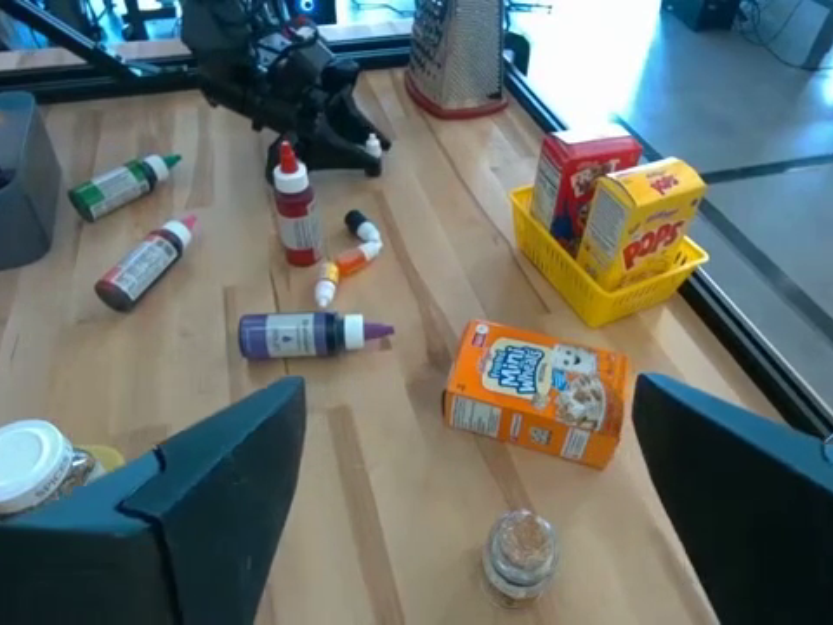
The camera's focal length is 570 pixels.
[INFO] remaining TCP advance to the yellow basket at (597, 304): 34 cm
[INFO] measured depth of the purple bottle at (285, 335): 43 cm
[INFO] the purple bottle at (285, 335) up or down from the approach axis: Down
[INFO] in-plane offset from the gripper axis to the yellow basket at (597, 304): Right by 13 cm, then down by 11 cm
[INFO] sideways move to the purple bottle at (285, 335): Left by 12 cm
